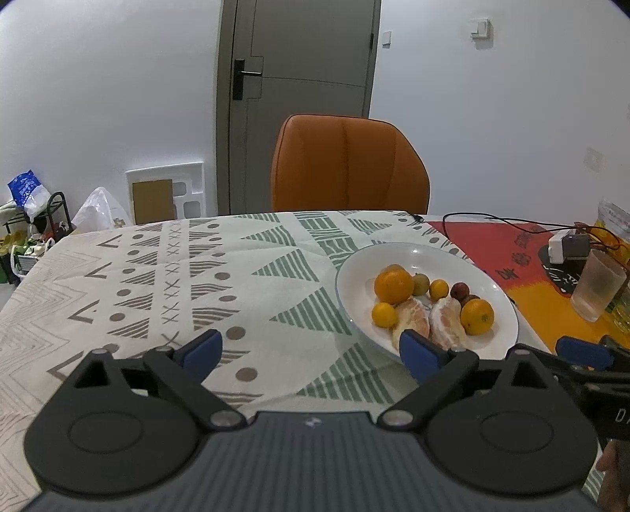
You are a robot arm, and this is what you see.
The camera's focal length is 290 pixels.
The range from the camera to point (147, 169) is 137.0 centimetres.
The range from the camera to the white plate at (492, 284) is 31.0 centimetres.
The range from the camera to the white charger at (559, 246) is 44.7 centimetres.
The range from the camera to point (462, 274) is 33.9 centimetres.
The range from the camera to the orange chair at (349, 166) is 77.9 centimetres.
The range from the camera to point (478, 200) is 95.2 centimetres.
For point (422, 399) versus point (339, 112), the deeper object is point (339, 112).
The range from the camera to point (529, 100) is 62.4 centimetres.
